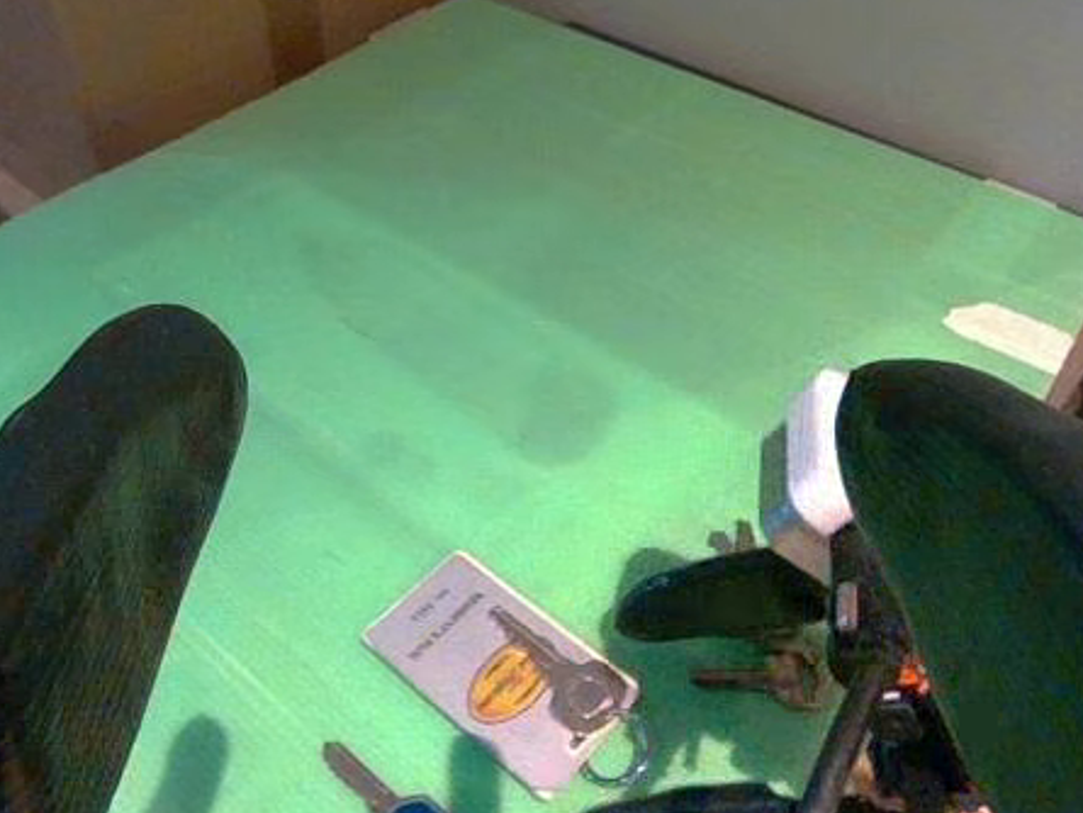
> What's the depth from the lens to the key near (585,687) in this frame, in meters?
0.322 m.
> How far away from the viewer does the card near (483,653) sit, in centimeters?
33.2 cm.
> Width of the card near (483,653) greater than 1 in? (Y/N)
Y.
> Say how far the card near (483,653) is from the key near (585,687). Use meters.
0.036 m.
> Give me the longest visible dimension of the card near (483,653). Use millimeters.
82 mm.
